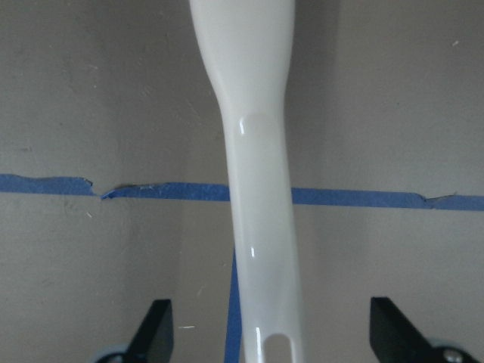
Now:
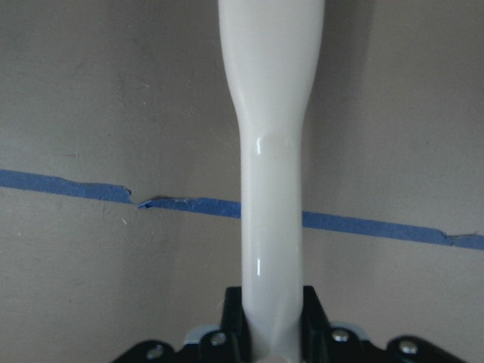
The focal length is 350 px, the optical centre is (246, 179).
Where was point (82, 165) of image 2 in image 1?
[36, 159]
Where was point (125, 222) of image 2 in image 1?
[90, 216]
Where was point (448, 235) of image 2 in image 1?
[427, 198]
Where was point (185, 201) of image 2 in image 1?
[151, 188]
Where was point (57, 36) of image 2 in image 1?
out of view
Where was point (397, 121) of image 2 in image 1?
[365, 84]
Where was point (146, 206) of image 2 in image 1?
[110, 196]
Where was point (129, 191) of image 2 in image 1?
[90, 182]
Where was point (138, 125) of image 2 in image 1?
[91, 111]
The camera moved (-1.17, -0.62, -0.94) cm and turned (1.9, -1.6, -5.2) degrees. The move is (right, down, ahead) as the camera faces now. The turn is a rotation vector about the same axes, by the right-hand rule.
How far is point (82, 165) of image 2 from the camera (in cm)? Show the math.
Match in image 1: (36, 159)
Lens distortion: small
Corrected for the turn = (36, 159) rotated by (-1.9, 1.6, 5.2) degrees = (52, 153)
Disparity in x = 52 − 82 = -30 px
Pixels from centre = 52 − 246 = -194 px
Depth = (focal length × move right − pixels from centre × move ahead) ÷ disparity = (350 × (-1.17) − (-194) × (-0.94)) ÷ (-30) = (-409.5 − 182.36) ÷ (-30) = -591.86 ÷ (-30) = 19.7 cm
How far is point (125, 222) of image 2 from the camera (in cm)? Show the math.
Match in image 1: (90, 216)
Lens distortion: small
Corrected for the turn = (90, 216) rotated by (-1.9, 1.6, 5.2) degrees = (98, 213)
Disparity in x = 98 − 125 = -27 px
Pixels from centre = 98 − 246 = -148 px
Depth = (focal length × move right − pixels from centre × move ahead) ÷ disparity = (350 × (-1.17) − (-148) × (-0.94)) ÷ (-27) = (-409.5 − 139.12) ÷ (-27) = -548.62 ÷ (-27) = 20.3 cm
